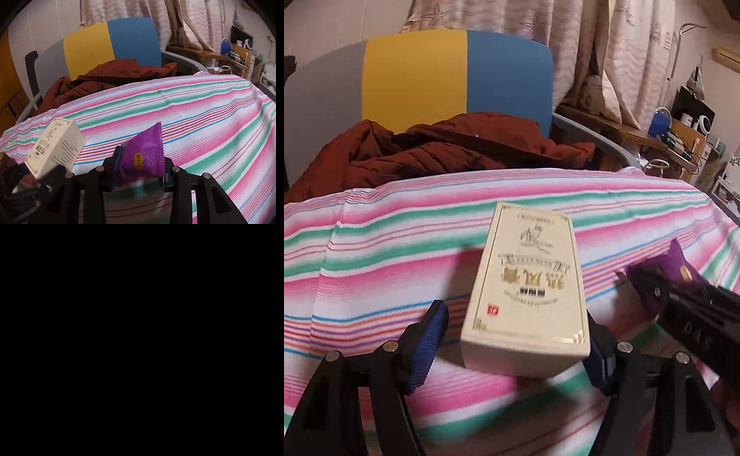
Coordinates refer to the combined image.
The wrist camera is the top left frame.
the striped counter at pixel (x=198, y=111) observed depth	0.177m
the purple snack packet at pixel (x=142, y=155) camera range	0.084m
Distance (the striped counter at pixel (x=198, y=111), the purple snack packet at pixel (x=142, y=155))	0.152m
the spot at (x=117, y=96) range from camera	0.245m
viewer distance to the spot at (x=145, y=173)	0.077m
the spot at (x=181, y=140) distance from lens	0.142m
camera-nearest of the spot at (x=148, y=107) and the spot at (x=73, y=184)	the spot at (x=73, y=184)
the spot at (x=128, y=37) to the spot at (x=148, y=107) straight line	0.721m
